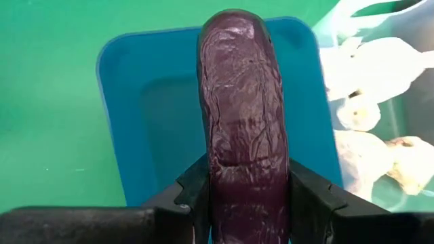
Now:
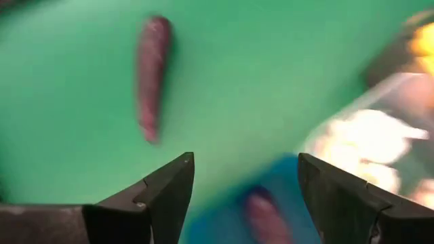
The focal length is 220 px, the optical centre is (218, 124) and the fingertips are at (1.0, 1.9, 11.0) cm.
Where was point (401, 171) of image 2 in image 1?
[382, 112]
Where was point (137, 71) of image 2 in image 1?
out of view
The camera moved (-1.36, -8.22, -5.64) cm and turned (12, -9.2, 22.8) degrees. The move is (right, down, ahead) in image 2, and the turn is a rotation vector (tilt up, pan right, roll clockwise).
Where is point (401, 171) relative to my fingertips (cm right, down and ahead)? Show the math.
Match in image 1: (382, 112)
Lens distortion: small
With the camera's turn undone = (382, 112) rotated by (-12, 9.2, -22.8) degrees = (428, 81)
Disparity in y = 81 - 171 = -90 px
Pixels from centre = 81 - 124 = -43 px
Depth = (focal length · move down - pixels from centre · move ahead) / disparity = (220 · (-8.22) - (-43) · (-5.64)) / (-90) = (-1808.4 - 242.52) / (-90) = -2050.92 / (-90) = 22.8 cm
Right of the camera ≈ 19.1 cm
Down from the camera ≈ 5.0 cm
From the fingertips = (right, down, depth) - fingertips = (19.1, 5.0, 22.8) - (1.0, 1.9, 11.0) = (18.1, 3.1, 11.8) cm
Between the fingers? no
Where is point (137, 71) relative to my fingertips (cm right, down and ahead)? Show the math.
Match in image 1: out of view, so can't triangulate
Depth by eye ≈ 27.9 cm
Right of the camera = (x - centre x) · depth / focal length = (137 - 218) · 27.9 / 220 = -10.3 cm
Down from the camera = (y - centre y) · depth / focal length = (71 - 124) · 27.9 / 220 = -6.7 cm
From the fingertips = (right, down, depth) - fingertips = (-10.3, -6.7, 27.9) - (1.0, 1.9, 11.0) = (-11.3, -8.6, 16.9) cm
Between the fingers? no
